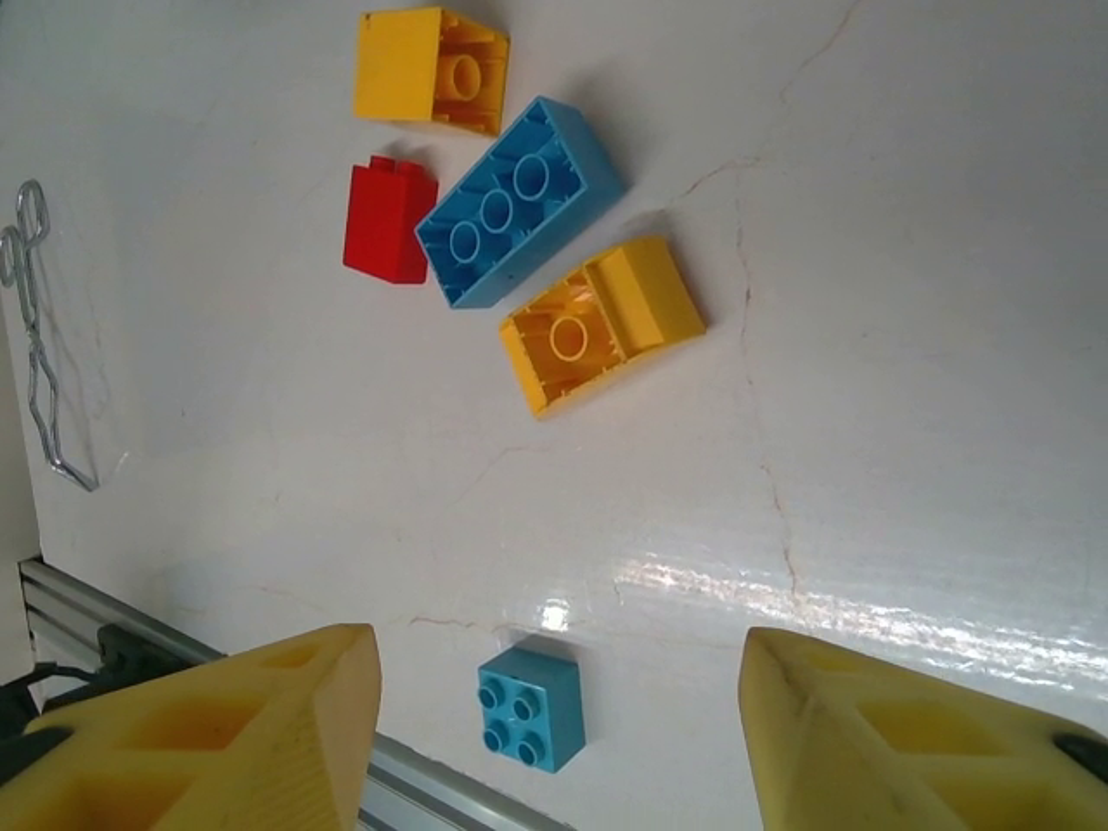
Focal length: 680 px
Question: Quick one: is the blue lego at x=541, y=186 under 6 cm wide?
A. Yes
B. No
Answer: A

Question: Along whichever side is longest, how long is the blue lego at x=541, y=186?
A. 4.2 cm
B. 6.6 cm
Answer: B

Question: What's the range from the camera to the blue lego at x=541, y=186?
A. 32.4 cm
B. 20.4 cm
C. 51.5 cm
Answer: B

